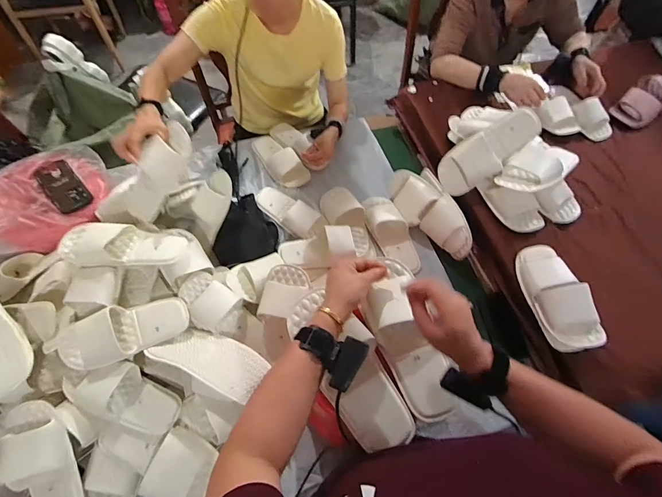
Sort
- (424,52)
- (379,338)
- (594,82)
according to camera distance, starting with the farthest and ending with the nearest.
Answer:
(424,52)
(594,82)
(379,338)

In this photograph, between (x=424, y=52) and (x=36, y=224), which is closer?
(x=36, y=224)

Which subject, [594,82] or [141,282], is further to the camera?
[594,82]

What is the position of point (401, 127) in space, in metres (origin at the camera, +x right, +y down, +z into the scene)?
(0.225, -0.384, 1.140)

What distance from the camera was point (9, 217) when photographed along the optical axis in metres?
0.807

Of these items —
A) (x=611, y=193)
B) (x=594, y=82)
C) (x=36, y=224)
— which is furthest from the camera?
(x=594, y=82)

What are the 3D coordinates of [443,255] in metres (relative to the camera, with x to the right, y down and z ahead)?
(0.298, 0.018, 0.951)

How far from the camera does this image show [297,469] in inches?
28.39

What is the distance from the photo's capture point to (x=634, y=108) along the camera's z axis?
108.7cm

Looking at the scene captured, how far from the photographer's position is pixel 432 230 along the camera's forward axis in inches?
37.77

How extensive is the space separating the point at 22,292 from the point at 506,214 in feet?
3.821

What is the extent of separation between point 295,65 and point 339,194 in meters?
0.434

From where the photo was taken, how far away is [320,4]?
1011mm

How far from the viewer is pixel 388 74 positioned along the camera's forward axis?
2.373 m

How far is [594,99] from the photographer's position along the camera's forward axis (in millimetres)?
1048

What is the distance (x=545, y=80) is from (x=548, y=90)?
6.0 centimetres

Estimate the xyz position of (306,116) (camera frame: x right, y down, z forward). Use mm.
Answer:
(-93, -493, 1341)

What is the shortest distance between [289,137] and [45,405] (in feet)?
2.976

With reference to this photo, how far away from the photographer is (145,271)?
2.489ft

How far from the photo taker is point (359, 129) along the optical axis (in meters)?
1.169

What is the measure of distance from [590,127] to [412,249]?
0.657 metres

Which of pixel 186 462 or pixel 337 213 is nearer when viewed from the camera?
pixel 186 462

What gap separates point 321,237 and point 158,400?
1.710 ft
